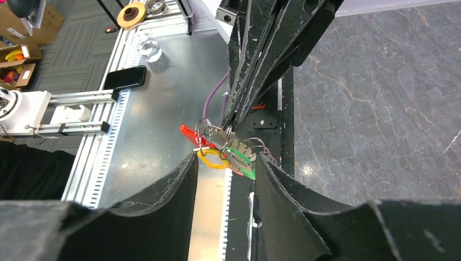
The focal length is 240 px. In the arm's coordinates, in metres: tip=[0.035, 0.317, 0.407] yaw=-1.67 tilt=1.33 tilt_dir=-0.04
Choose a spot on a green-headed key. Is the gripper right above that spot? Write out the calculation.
Green-headed key: at (240, 154)
Going straight down, the gripper lands at: (231, 165)
Gap right in the image ≈ 0.006 m
Gap up in the image ≈ 0.007 m
Image right, in the arm's axes = (cos(yaw), sin(yaw)) = (cos(-1.67), sin(-1.67)) = (-0.099, -0.995)
Image up, in the arm's axes = (-sin(yaw), cos(yaw)) = (0.995, -0.099)
Move = gap right × image right + gap up × image up = 0.006 × (-0.099, -0.995) + 0.007 × (0.995, -0.099) = (0.006, -0.007) m
Goal = tip + move = (0.035, 0.317) + (0.006, -0.007) = (0.041, 0.310) m
Length of the move = √(0.006² + (-0.007)²) = 0.009 m
Lined up (within 0.02 m)? 0.009 < 0.02, so yes
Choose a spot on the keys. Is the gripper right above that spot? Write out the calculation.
Keys: at (217, 133)
Going straight down, the gripper lands at: (231, 165)
Gap right in the image ≈ -0.006 m
Gap up in the image ≈ 0.017 m
Image right, in the arm's axes = (cos(yaw), sin(yaw)) = (cos(-1.67), sin(-1.67)) = (-0.099, -0.995)
Image up, in the arm's axes = (-sin(yaw), cos(yaw)) = (0.995, -0.099)
Move = gap right × image right + gap up × image up = -0.006 × (-0.099, -0.995) + 0.017 × (0.995, -0.099) = (0.018, 0.004) m
Goal = tip + move = (0.035, 0.317) + (0.018, 0.004) = (0.053, 0.321) m
Length of the move = √(0.018² + 0.004²) = 0.018 m
Lined up (within 0.02 m)? 0.018 < 0.02, so yes
